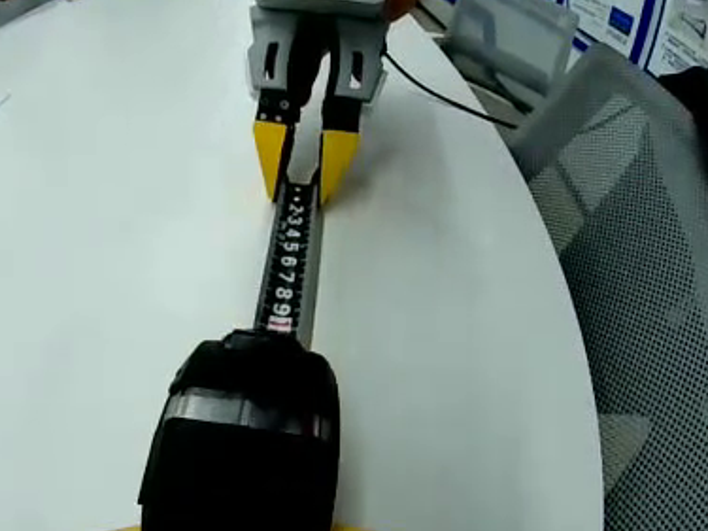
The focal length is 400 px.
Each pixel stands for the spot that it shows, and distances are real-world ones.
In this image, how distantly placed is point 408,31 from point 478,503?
669mm

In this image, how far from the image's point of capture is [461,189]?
0.991 ft

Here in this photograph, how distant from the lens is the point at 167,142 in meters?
0.28

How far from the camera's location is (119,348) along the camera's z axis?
0.17 m

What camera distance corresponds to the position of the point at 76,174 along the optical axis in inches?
9.79

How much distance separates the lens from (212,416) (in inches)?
2.86

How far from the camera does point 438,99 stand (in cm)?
41.0

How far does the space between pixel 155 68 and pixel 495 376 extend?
456mm

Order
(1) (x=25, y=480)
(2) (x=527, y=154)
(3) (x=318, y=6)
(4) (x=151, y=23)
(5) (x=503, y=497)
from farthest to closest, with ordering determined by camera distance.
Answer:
(4) (x=151, y=23), (2) (x=527, y=154), (3) (x=318, y=6), (5) (x=503, y=497), (1) (x=25, y=480)

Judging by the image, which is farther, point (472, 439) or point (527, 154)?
point (527, 154)

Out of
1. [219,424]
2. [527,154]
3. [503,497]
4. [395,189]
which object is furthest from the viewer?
[527,154]

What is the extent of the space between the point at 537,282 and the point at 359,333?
0.458 feet

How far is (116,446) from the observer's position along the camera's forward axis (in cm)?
13.8

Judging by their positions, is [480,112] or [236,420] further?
[480,112]

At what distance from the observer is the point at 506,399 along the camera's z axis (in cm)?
19.6

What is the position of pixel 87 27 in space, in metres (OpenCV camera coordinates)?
(-0.458, -0.507, 0.558)

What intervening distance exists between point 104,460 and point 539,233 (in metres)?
0.32

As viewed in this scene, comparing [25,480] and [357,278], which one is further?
[357,278]

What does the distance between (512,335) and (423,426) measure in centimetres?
8.4

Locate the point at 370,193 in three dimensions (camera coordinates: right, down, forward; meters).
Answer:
(0.013, -0.049, 0.275)

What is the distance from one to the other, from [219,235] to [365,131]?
0.554 ft

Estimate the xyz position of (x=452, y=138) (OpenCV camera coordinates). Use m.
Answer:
(0.096, -0.118, 0.354)

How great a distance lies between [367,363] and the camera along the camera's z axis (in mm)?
192
